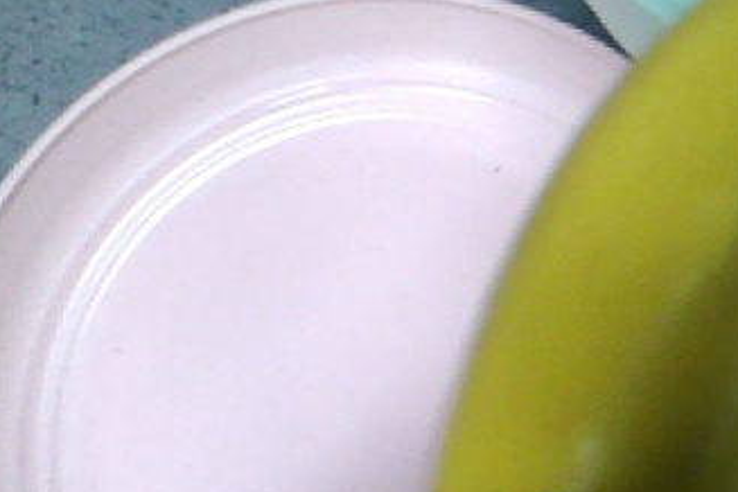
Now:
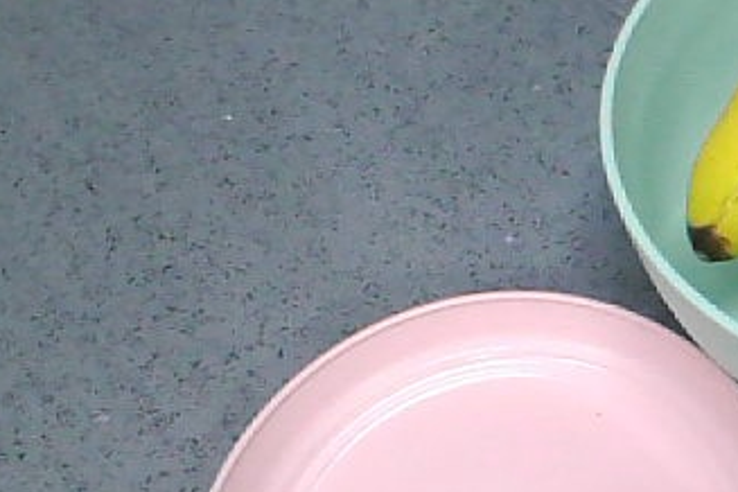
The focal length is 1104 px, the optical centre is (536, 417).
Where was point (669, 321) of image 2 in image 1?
[588, 23]
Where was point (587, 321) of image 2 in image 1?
[468, 29]
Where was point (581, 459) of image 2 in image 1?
[472, 235]
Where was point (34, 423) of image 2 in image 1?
out of view
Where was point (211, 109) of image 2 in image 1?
out of view
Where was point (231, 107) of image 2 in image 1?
out of view
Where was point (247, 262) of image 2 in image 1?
out of view
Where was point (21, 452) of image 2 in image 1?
out of view
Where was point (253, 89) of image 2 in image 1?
out of view
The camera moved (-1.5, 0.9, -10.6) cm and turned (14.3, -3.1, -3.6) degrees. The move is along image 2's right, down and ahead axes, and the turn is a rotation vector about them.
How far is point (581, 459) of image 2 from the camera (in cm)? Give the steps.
Match in image 1: (472, 235)
Lens distortion: small
With the camera's turn undone = (472, 235) rotated by (-14.3, 3.1, 3.6) degrees = (535, 511)
Parallax in y = 511 - 459 = 52 px
Pixels from centre = 511 - 417 = 94 px
Depth = (focal length * move down - pixels from centre * move ahead) / parallax = (1104 * 0.9 - 94 * (-10.6)) / 52 = (993.6 - (-996.4)) / 52 = 1990 / 52 = 38.3 cm
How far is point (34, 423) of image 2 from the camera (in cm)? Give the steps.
Match in image 1: out of view, so can't triangulate
Depth by eye: about 42.1 cm
